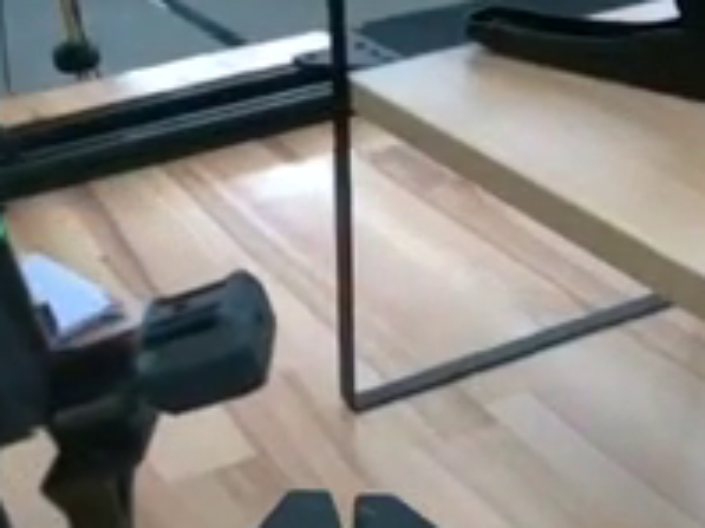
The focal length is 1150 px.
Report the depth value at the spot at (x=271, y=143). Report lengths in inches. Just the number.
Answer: 30.2
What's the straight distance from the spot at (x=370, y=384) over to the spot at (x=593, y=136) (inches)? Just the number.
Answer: 7.1
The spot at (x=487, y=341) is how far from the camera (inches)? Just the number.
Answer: 21.2
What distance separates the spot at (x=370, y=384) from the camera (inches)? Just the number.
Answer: 20.0
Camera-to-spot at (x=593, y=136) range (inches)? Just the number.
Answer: 14.5
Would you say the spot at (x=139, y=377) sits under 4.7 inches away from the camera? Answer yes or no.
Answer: no
